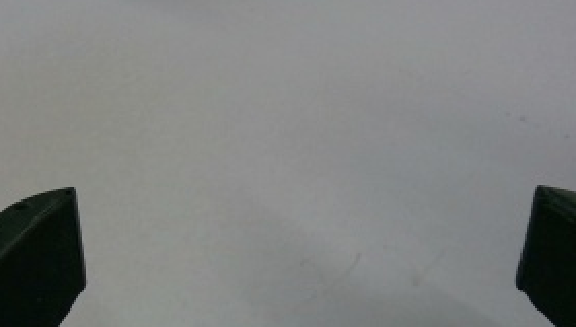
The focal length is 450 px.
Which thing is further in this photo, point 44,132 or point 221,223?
point 44,132

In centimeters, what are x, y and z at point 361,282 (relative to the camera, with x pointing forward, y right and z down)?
(13.8, 2.2, 3.7)

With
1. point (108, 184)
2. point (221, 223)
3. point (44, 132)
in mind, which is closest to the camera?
point (221, 223)

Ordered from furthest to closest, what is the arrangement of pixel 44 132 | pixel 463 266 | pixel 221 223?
pixel 44 132
pixel 221 223
pixel 463 266

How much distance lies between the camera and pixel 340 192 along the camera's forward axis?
0.161 metres

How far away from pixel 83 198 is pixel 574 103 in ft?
0.635

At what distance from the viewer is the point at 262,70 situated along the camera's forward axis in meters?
0.214

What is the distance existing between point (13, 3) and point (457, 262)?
360mm

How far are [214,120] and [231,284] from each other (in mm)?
80

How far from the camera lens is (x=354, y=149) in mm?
172

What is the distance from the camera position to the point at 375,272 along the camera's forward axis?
13.9 cm

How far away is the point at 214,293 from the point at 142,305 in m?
0.025

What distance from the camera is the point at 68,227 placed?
84mm

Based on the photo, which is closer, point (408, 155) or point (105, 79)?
point (408, 155)

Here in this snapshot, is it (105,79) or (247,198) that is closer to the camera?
(247,198)

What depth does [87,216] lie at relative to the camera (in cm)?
17.6

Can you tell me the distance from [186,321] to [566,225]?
10.8 centimetres

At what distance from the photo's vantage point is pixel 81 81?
0.241 m

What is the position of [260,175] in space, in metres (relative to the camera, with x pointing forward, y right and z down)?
(0.173, -0.011, 0.005)

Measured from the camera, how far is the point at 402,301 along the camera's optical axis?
5.21 inches

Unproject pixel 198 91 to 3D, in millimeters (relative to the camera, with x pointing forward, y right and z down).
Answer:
(214, -43, -35)

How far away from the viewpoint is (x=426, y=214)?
149 millimetres
